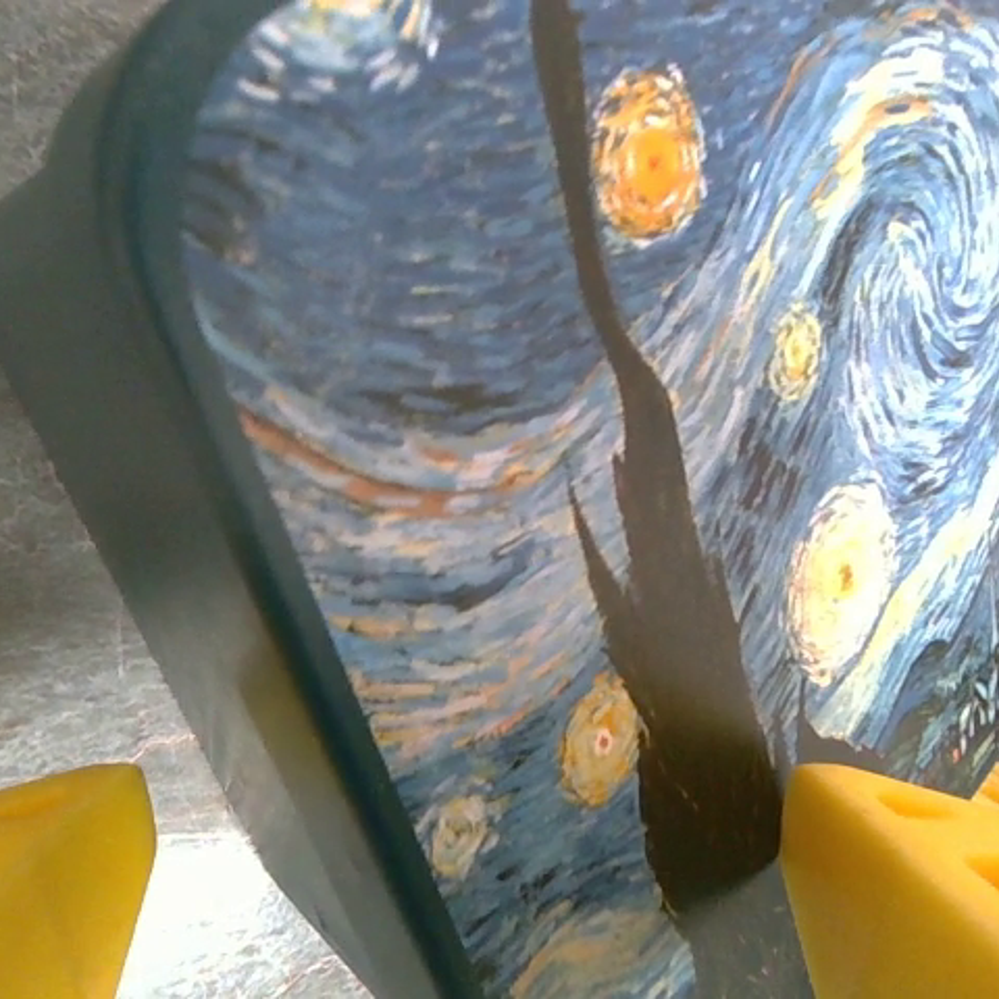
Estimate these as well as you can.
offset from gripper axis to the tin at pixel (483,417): 0.001 metres to the right and 0.053 metres up
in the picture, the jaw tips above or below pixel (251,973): above
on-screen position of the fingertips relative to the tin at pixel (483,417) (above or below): below
